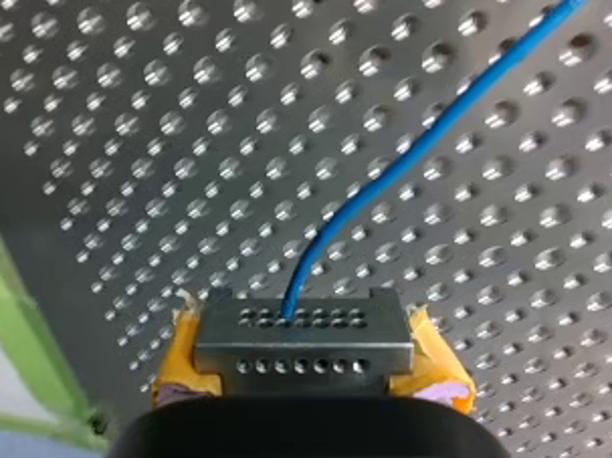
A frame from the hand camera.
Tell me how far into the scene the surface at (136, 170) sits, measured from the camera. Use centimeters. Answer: Depth: 25.7 centimeters.
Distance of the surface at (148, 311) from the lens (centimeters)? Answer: It's 31.4 centimeters away.
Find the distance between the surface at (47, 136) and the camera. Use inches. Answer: Around 10.1 inches.
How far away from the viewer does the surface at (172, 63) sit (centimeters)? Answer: The camera is 22.1 centimeters from the surface at (172, 63).
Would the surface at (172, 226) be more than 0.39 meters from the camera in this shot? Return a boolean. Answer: false
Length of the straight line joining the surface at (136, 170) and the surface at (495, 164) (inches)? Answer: It's about 5.7 inches.
